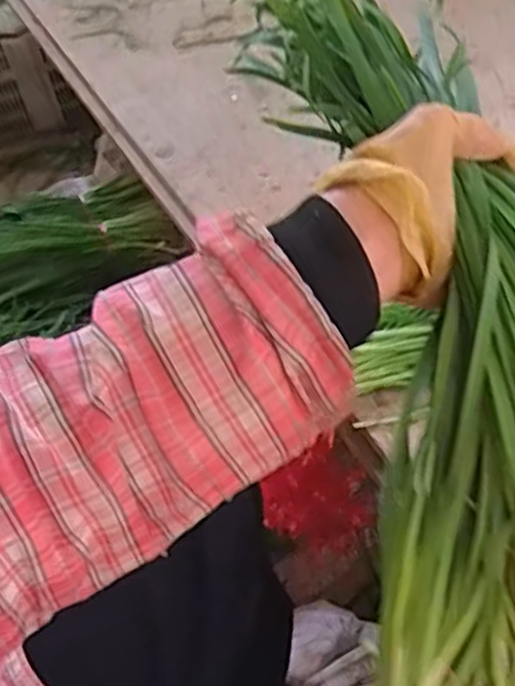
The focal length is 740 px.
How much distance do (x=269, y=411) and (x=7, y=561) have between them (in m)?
0.124

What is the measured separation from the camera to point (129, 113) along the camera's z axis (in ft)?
3.616

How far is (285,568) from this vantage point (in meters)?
0.946

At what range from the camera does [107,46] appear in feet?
4.066

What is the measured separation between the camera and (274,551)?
94.4 centimetres

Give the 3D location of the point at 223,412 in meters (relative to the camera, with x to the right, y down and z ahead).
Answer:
(-0.014, 0.032, 0.317)

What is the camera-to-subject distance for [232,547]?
520mm

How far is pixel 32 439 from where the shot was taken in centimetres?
30.6

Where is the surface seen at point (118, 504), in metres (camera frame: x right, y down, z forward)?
(-0.059, 0.070, 0.311)

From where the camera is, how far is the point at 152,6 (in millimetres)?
1346

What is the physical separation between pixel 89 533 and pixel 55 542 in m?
0.016

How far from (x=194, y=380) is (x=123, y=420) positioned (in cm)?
3.4

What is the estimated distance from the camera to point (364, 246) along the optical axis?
0.325 metres

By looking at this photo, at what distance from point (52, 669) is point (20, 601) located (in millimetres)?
209

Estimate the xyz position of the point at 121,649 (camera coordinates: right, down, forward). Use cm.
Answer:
(-9.5, 21.5, 49.7)

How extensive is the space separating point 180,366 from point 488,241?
148mm

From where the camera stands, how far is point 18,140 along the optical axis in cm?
181.8
